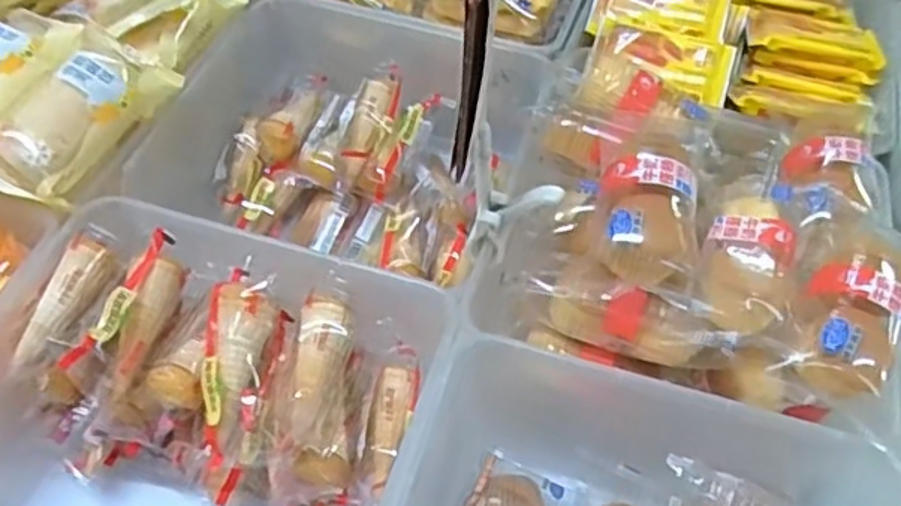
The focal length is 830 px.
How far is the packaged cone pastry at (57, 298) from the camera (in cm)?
58.2
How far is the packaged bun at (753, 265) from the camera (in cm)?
56.4
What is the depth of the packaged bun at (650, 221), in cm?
57.4
